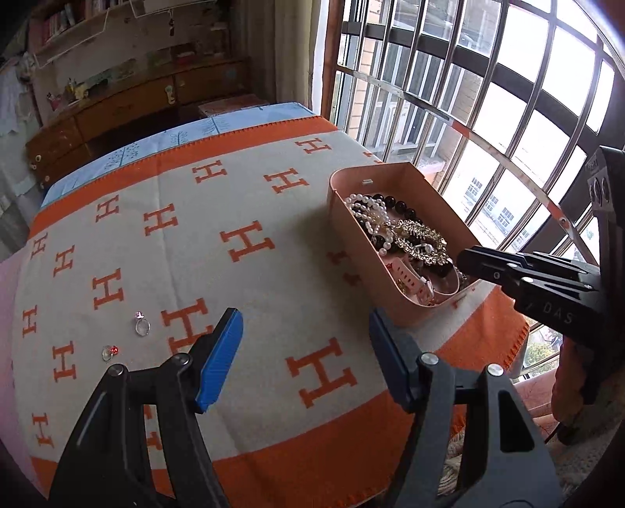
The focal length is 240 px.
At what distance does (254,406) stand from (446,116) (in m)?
0.675

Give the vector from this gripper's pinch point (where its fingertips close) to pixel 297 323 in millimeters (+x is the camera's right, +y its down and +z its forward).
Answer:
(-8, 32, 67)

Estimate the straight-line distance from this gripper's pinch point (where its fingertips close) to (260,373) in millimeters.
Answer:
84

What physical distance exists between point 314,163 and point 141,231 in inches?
10.24

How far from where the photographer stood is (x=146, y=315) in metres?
0.184

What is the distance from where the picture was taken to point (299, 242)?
25.1 centimetres

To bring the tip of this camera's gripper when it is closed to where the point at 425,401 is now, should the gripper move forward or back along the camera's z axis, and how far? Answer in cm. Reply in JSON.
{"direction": "back", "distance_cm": 7.6}

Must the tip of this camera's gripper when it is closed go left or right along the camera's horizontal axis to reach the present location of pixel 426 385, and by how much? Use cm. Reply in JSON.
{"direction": "right", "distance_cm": 3.9}

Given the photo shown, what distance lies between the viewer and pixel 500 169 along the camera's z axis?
395mm

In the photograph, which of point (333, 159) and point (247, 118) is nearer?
point (333, 159)

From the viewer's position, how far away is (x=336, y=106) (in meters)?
0.885

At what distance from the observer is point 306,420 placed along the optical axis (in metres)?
0.146

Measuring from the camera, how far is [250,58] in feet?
2.735

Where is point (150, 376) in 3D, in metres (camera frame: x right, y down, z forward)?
(-0.057, 0.048, 0.064)

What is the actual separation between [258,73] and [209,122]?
2.120ft

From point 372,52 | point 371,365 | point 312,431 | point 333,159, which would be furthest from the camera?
point 372,52

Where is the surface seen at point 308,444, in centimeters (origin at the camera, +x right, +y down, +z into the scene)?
(0.1, 14.9, 13.3)

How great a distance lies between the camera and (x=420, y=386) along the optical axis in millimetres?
63

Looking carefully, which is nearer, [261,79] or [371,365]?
[371,365]

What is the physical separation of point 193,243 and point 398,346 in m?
0.228

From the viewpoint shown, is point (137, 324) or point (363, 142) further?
point (363, 142)

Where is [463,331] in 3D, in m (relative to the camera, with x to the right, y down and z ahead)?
(0.161, 0.088, 0.194)

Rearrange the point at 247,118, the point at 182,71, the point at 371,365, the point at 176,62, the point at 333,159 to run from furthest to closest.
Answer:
the point at 176,62 > the point at 182,71 > the point at 247,118 > the point at 333,159 > the point at 371,365

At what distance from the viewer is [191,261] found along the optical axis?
0.743 feet

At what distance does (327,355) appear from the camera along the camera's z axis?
0.181m

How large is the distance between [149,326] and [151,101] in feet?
3.425

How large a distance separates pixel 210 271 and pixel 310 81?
0.656m
